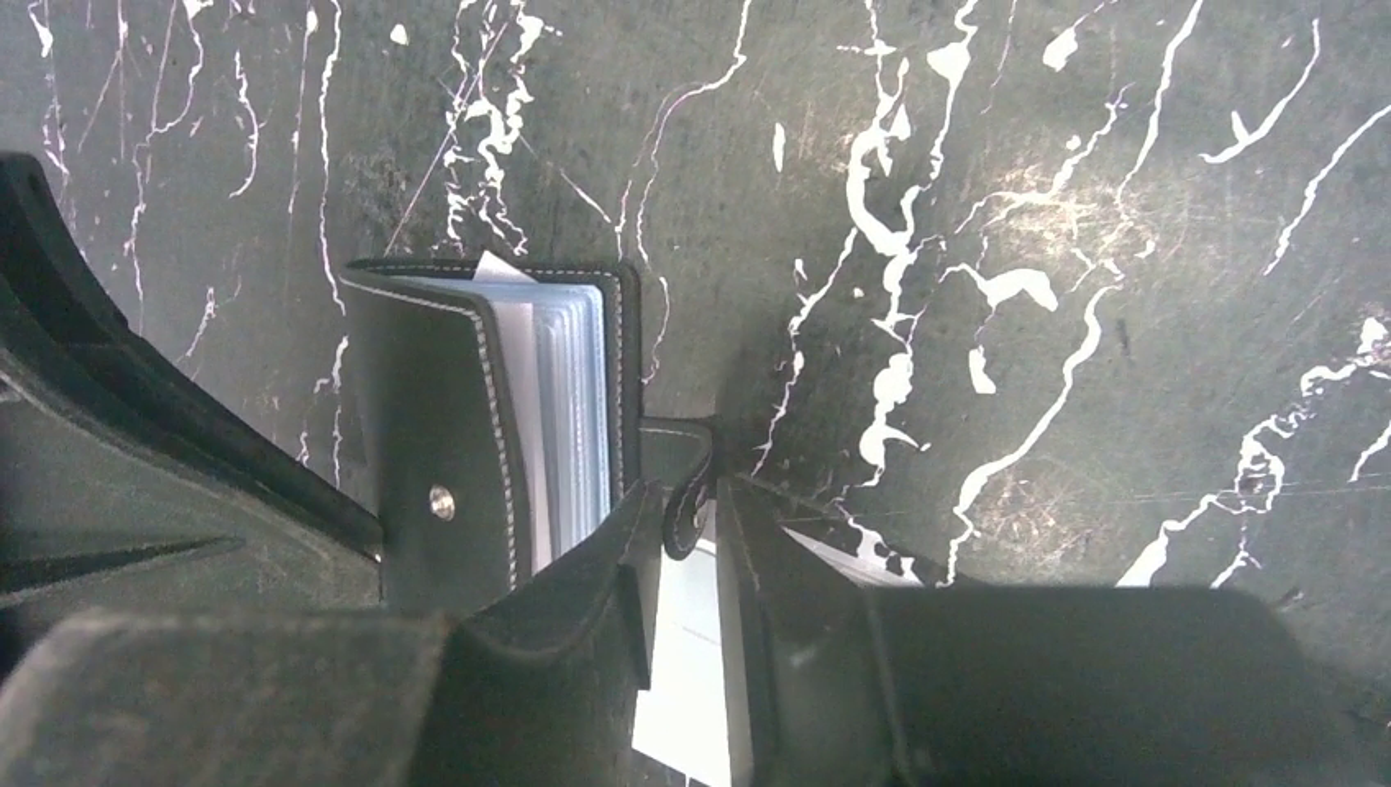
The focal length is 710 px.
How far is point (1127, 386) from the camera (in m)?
0.156
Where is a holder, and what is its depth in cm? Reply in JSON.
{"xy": [425, 427], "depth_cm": 16.3}
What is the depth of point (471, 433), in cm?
15.3
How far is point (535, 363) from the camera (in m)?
0.159
